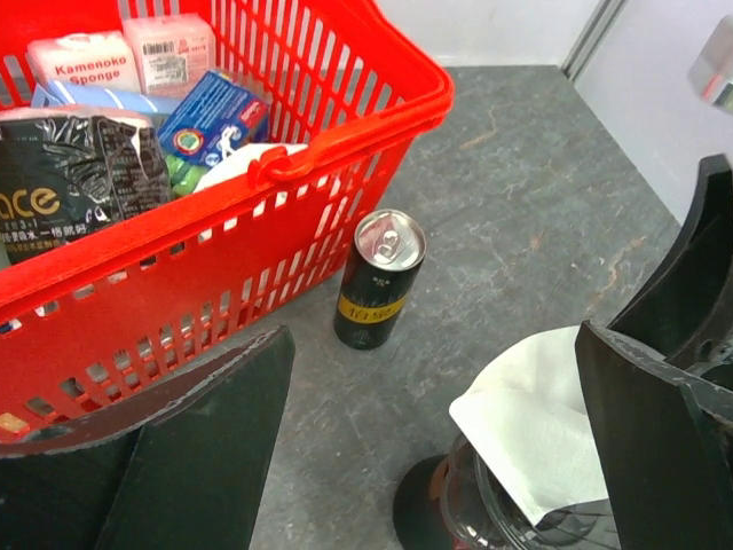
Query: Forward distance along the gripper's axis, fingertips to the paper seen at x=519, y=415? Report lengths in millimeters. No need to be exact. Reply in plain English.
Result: Moving straight along its axis, the tool tip reaches the level of the paper seen at x=519, y=415 after 11 millimetres.
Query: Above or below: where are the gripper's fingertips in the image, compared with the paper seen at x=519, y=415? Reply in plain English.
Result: The gripper's fingertips appear above the paper seen at x=519, y=415 in the image.
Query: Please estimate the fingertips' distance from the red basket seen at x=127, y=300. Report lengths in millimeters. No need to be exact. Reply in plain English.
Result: The separation between the fingertips and the red basket seen at x=127, y=300 measures 204 millimetres.
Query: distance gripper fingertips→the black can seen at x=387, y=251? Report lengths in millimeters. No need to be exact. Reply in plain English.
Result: From the fingertips, the distance to the black can seen at x=387, y=251 comes to 217 millimetres.
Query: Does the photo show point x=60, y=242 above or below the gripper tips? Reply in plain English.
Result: Point x=60, y=242 appears above the gripper tips in the photo.
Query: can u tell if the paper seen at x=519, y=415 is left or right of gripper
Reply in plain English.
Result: With respect to the fingers, the paper seen at x=519, y=415 is located on the right.
